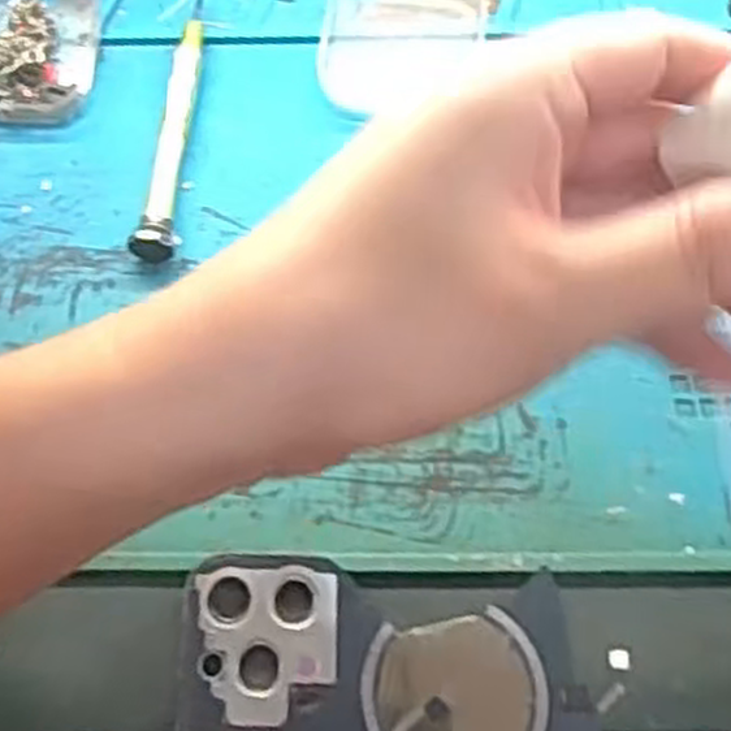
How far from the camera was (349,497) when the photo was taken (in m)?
0.34

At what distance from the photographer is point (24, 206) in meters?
0.38

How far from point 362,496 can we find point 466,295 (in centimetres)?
16.5

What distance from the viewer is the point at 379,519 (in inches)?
13.25

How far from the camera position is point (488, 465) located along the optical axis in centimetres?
34.1

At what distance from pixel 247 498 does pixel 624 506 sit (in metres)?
0.12

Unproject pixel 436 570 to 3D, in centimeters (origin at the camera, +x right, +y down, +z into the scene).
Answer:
(2.1, 6.0, 32.9)

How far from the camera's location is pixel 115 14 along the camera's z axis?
1.321ft

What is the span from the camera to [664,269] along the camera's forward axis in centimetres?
18.9

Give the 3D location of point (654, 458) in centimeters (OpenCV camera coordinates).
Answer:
(9.2, 2.8, 34.2)

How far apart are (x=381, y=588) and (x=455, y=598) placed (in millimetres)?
22

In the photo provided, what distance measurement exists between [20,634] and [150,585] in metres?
0.04

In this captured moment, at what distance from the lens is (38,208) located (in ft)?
1.23

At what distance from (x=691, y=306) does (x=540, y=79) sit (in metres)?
0.05

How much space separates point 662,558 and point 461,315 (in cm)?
17.8

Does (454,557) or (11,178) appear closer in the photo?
(454,557)

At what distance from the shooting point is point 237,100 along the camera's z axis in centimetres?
39.1

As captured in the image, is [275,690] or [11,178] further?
[11,178]

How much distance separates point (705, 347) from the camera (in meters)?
0.23

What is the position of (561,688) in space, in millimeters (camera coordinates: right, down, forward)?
(56, 90, 318)
